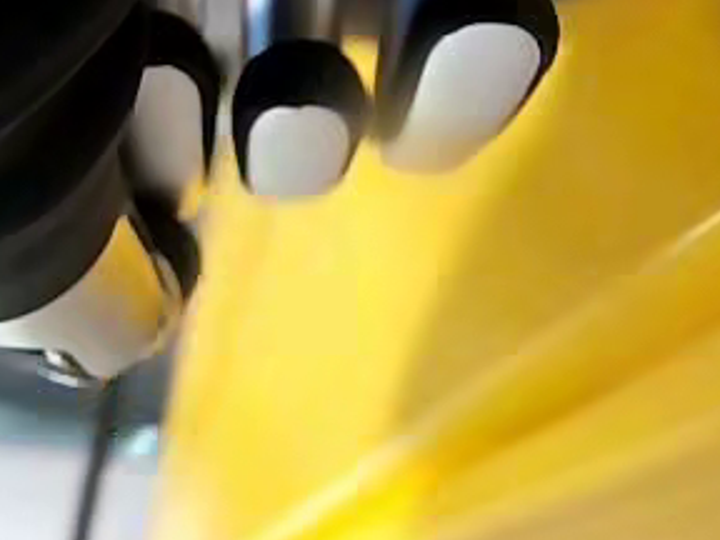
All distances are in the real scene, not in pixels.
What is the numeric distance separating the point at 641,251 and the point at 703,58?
0.096 feet

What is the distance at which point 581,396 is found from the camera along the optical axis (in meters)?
0.140

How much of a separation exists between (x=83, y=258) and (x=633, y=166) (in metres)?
0.090

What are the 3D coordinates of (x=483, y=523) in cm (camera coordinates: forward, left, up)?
(15.4, -2.1, -4.6)

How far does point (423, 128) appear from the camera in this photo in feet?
0.404

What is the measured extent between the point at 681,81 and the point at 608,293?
0.034 meters

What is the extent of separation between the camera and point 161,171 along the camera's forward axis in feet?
0.339

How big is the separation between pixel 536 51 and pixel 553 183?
4.4 centimetres

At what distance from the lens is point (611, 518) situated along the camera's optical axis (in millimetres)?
150

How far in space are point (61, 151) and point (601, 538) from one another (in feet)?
0.428

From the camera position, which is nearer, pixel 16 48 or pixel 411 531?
pixel 16 48

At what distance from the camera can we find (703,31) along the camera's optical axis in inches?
4.83

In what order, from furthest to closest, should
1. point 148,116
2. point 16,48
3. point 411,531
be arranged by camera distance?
point 411,531, point 148,116, point 16,48

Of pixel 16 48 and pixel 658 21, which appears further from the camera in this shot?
pixel 658 21

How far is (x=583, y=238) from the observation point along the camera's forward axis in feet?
0.461

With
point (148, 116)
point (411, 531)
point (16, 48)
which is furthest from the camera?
point (411, 531)

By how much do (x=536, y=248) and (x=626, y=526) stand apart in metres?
0.050

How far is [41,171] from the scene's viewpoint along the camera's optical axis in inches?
2.49

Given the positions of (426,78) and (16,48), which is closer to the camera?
(16,48)

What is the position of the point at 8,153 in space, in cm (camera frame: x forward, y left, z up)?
(6.0, 2.9, 1.0)

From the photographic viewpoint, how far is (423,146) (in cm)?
12.7

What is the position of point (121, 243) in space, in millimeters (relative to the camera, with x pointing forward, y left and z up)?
(86, 28, 3)

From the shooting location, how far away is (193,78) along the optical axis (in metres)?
0.105
